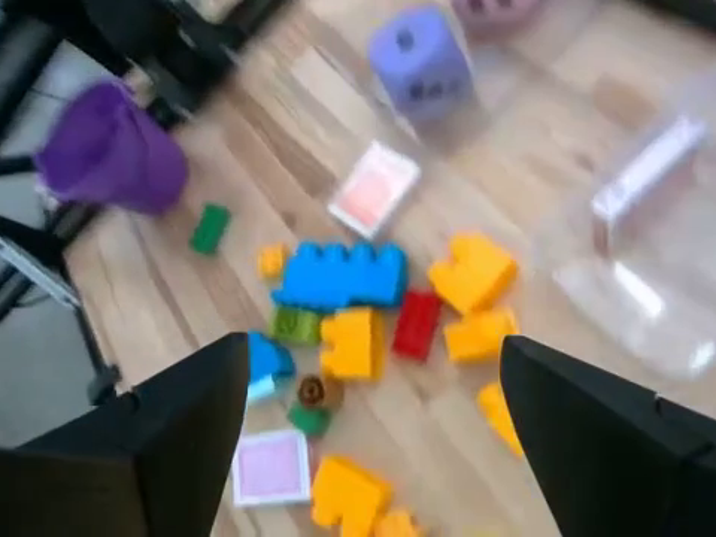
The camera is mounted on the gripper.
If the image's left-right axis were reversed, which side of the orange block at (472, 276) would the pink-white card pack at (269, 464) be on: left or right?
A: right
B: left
A
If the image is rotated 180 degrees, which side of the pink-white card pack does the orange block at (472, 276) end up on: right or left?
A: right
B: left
B
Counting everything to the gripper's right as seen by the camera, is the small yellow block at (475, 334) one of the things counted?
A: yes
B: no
A
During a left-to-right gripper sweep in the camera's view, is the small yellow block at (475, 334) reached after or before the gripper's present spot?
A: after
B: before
A
